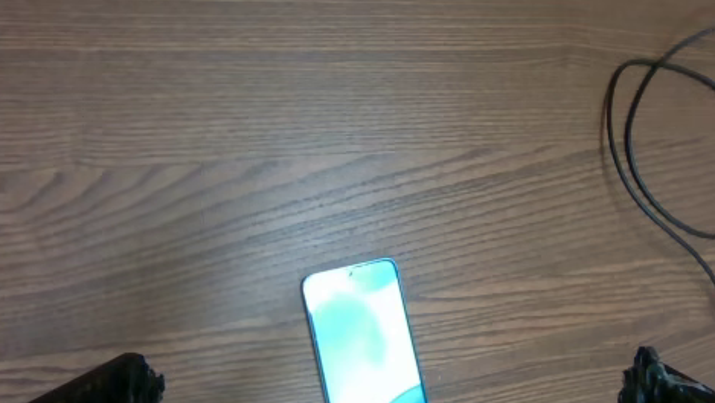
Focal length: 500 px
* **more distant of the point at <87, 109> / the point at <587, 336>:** the point at <587, 336>
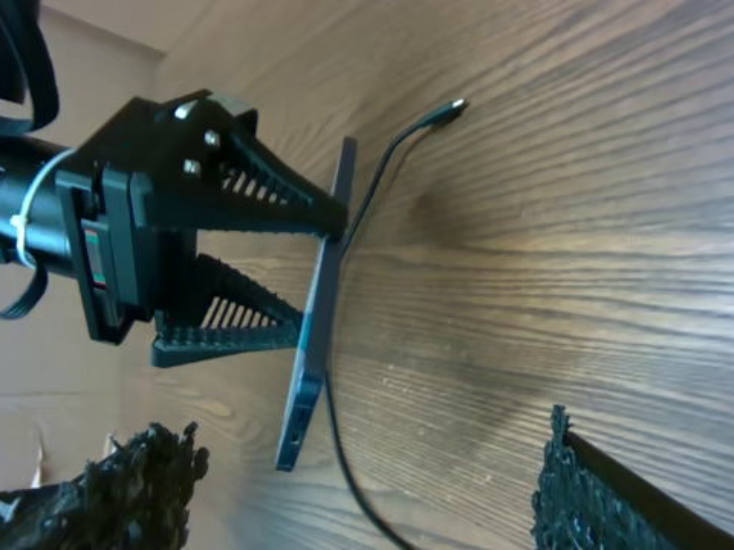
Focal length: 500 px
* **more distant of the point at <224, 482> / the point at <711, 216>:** the point at <224, 482>
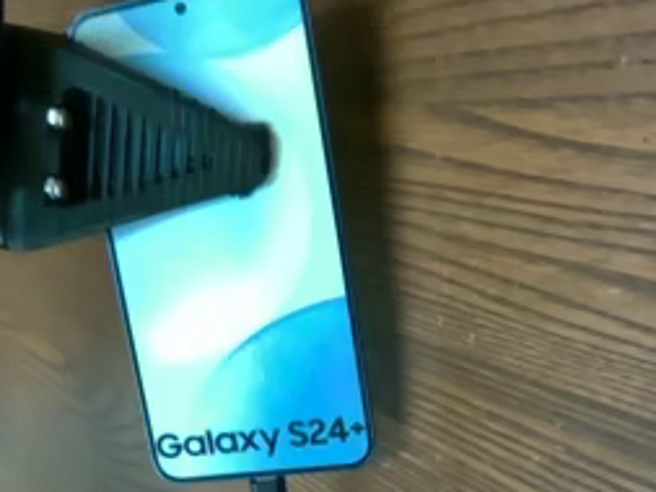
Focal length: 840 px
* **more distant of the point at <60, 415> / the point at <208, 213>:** the point at <60, 415>
